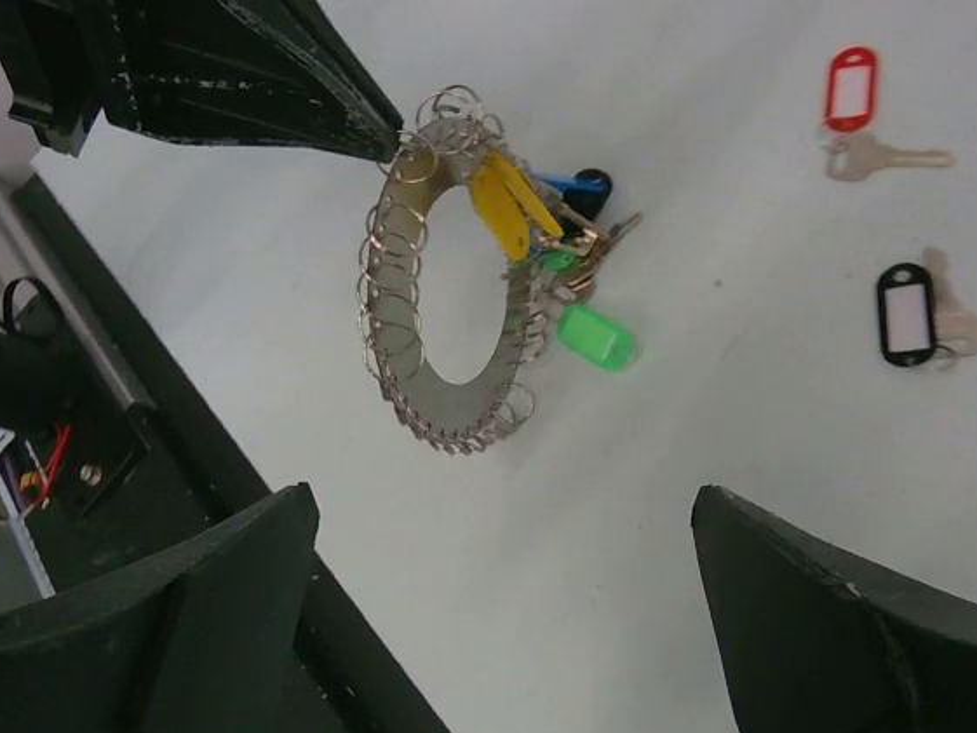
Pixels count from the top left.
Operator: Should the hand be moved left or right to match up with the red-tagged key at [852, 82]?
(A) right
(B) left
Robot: A
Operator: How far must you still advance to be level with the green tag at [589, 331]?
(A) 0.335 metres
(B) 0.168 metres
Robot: B
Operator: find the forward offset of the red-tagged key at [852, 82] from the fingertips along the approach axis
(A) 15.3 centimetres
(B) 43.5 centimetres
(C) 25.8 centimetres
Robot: C
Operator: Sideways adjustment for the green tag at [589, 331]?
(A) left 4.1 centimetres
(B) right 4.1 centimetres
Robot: B
